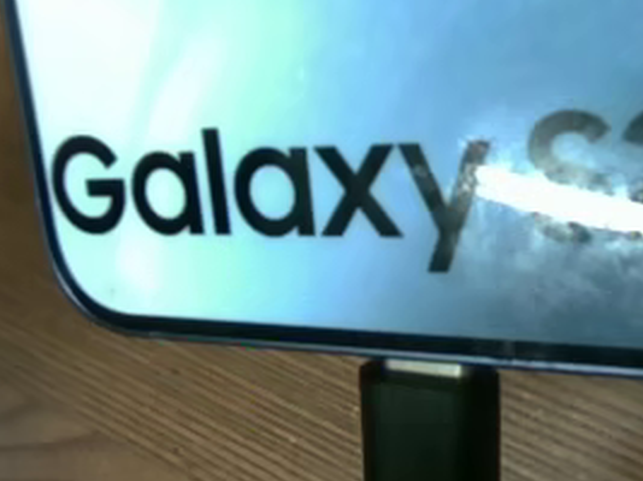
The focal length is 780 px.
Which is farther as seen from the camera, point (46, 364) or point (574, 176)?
point (46, 364)

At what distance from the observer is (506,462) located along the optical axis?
0.731ft

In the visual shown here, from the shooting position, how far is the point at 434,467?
0.064m

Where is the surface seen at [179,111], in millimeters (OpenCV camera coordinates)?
(-11, -10, 64)

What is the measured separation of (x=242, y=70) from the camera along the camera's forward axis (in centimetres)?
6.1

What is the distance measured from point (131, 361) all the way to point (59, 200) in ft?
0.761

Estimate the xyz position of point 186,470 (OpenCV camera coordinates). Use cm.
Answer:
(-4.4, 7.8, 27.2)

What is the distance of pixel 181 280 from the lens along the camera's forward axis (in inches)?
2.64

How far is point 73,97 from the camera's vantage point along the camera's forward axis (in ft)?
0.221

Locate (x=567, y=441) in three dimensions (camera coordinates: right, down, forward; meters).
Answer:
(0.071, 0.058, 0.216)

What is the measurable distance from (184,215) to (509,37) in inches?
1.16

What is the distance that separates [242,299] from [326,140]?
0.050ft

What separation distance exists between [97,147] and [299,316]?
0.071 feet

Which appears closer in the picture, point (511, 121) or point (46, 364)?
point (511, 121)

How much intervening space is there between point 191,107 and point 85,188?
0.041 feet

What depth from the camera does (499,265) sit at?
0.056 meters

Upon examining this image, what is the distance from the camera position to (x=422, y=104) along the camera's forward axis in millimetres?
56

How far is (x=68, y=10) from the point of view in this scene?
66 millimetres

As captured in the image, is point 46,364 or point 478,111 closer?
point 478,111

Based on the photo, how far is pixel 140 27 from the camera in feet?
0.208
